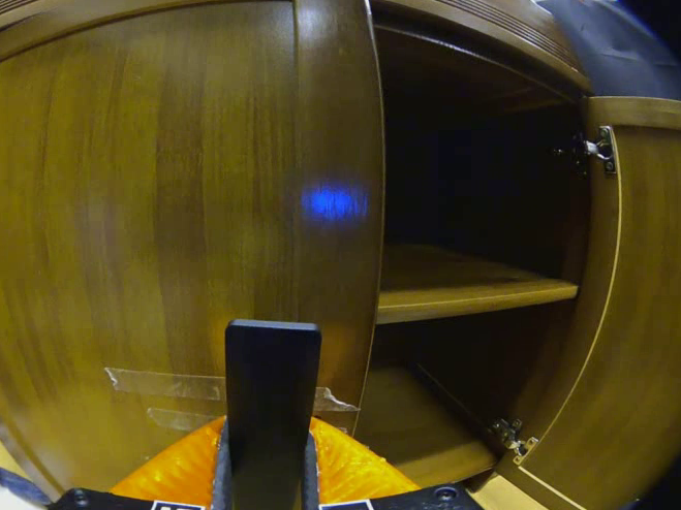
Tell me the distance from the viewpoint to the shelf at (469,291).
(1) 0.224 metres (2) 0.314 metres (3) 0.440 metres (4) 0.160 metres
1
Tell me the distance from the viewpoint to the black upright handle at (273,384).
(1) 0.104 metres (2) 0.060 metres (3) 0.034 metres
1
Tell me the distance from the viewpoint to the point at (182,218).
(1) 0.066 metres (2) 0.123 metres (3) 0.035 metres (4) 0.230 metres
2
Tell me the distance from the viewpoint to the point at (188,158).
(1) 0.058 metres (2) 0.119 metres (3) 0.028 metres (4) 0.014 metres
2
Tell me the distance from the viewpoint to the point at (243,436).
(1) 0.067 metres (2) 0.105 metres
2
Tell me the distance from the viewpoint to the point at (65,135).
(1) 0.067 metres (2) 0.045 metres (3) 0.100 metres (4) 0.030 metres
3
